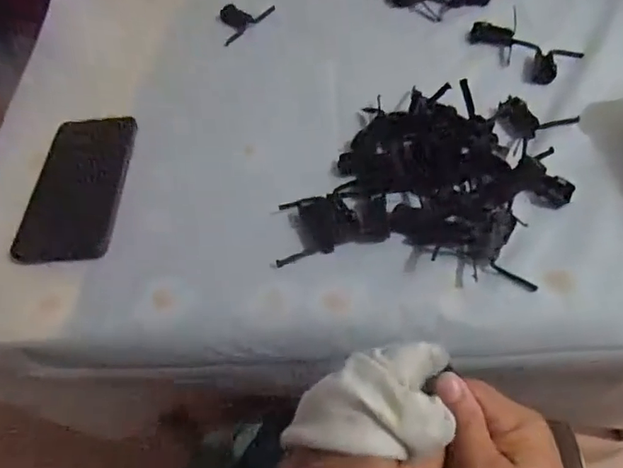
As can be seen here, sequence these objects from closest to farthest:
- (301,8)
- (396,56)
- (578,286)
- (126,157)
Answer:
(578,286)
(126,157)
(396,56)
(301,8)

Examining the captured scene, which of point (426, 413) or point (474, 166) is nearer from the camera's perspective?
point (426, 413)

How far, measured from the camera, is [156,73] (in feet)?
1.86

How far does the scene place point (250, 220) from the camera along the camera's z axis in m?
0.44

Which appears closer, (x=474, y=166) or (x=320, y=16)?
(x=474, y=166)

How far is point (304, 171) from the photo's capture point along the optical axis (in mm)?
473

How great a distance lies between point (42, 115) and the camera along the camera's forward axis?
20.51 inches

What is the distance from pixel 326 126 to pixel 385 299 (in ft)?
0.65

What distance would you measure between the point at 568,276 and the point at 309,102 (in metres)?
0.29

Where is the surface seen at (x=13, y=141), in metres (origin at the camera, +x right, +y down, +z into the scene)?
(-0.286, -0.089, 0.502)

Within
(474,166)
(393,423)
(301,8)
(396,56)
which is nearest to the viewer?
(393,423)

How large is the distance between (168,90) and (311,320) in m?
0.31

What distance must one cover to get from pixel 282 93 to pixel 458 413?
37.2 centimetres

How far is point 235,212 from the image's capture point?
1.467ft

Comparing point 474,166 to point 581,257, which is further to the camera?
point 474,166

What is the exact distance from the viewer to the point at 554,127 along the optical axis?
1.605 ft

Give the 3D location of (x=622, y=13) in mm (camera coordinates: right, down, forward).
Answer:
(360, -255, 603)

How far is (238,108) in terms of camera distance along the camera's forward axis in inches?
21.06

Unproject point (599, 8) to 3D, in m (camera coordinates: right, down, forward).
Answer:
(0.338, -0.264, 0.610)

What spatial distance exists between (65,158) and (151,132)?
83 mm

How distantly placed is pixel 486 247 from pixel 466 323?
0.07 meters

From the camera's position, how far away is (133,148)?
1.653 feet

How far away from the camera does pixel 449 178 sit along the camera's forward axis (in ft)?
1.47
